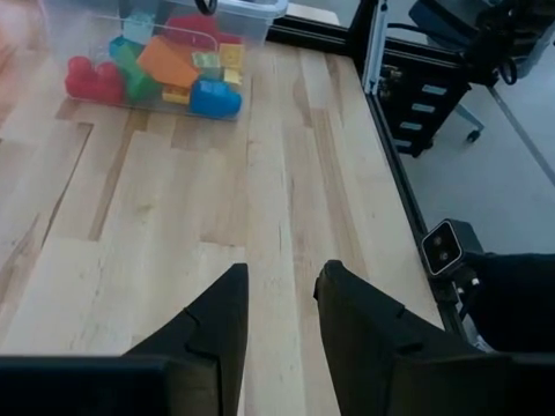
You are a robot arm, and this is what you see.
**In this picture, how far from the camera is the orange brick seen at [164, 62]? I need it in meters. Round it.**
About 0.41 m from the camera.

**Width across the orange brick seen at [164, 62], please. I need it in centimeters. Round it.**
Somewhere near 6 cm.

